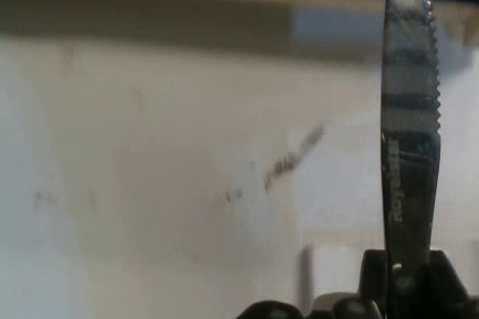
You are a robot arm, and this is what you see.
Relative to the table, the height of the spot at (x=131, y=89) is 0.0 centimetres.
